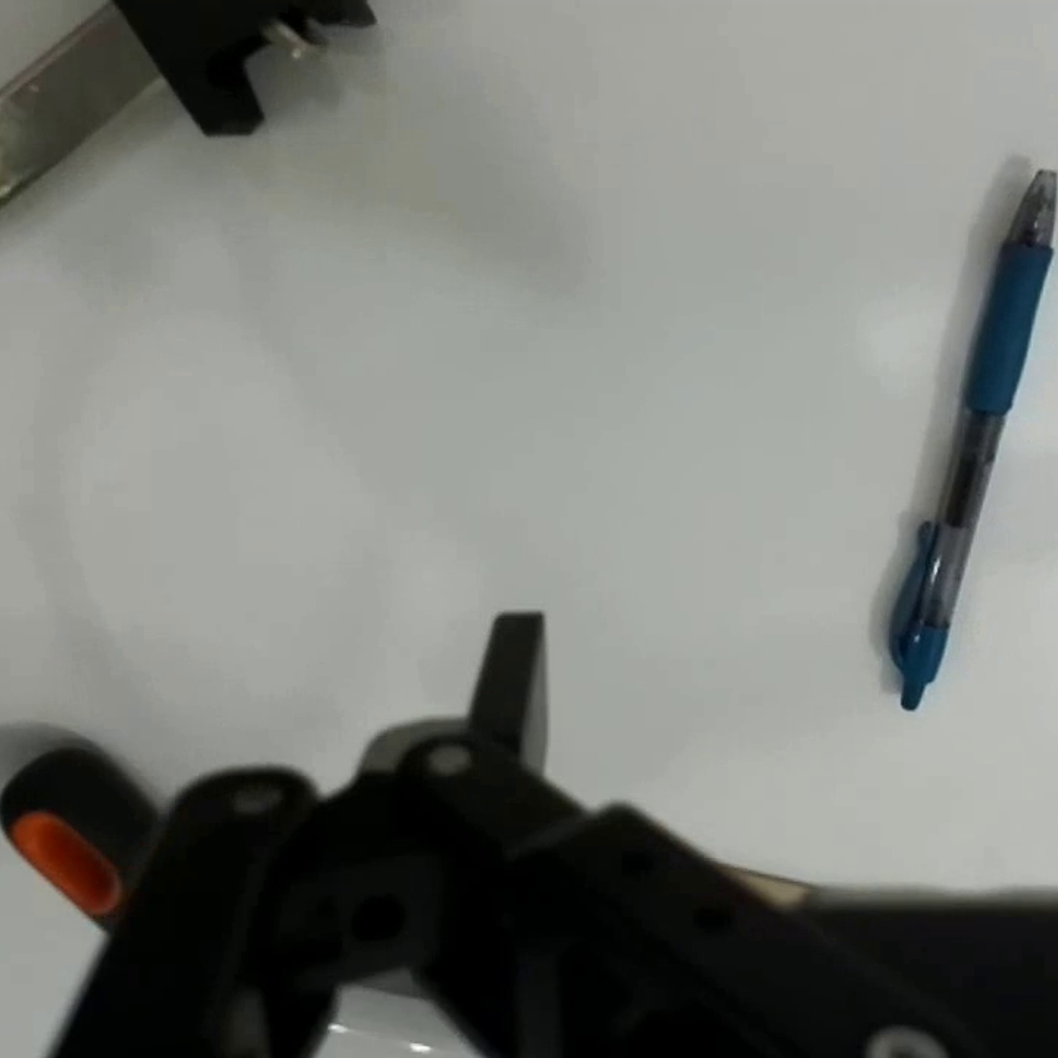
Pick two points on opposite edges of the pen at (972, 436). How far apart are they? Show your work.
Actual span ≈ 13.9 cm
Edges: (900, 697), (1046, 170)
Span in pixels = √((1046 − 900)² + (697 − 170)²) = 547 px
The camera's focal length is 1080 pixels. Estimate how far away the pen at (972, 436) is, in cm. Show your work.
Distance from the camera = focal length × actual span / span in pixels = 1080 × 13.9 / 547 = 27.4 cm
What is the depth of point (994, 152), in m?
0.238
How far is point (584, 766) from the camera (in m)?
0.320
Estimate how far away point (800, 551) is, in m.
0.284
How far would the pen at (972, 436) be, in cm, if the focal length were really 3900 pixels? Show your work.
Distance from the camera = focal length × actual span / span in pixels = 3900 × 13.9 / 547 = 99.1 cm
